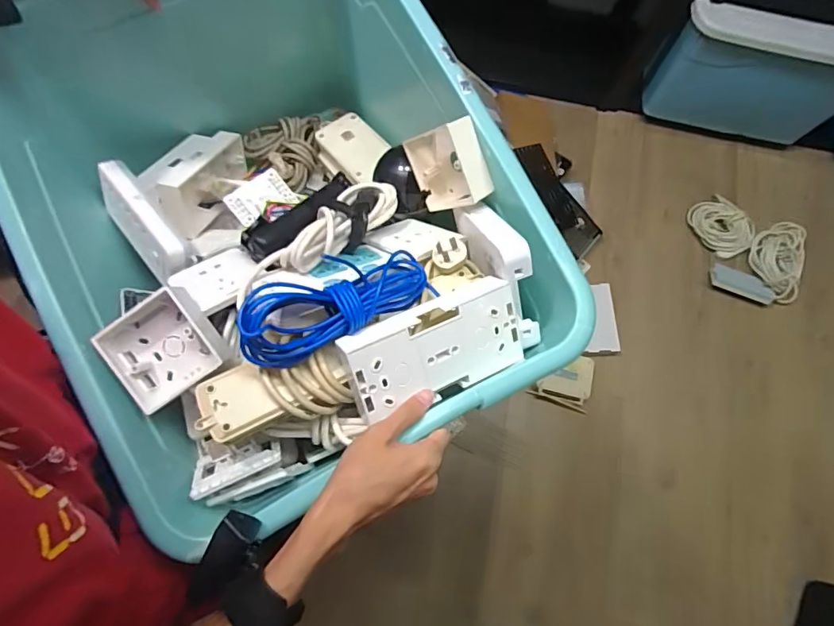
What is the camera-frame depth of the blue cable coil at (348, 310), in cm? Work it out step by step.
Edges: (239, 349), (419, 261)
Real size across the view ≈ 18.2 cm
Size in the image = √((419 − 239)² + (349 − 261)²) = 200 px
Focal length ≈ 480 px
Depth = focal length × real size / size in the image = 480 × 18.2 / 200 = 43.7 cm
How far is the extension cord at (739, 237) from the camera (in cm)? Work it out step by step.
Edges: (686, 219), (805, 262)
Real size across the view ≈ 42.8 cm
Size in the image = √((805 − 686)² + (262 − 219)²) = 127 px
Depth = focal length × real size / size in the image = 480 × 42.8 / 127 = 161.8 cm
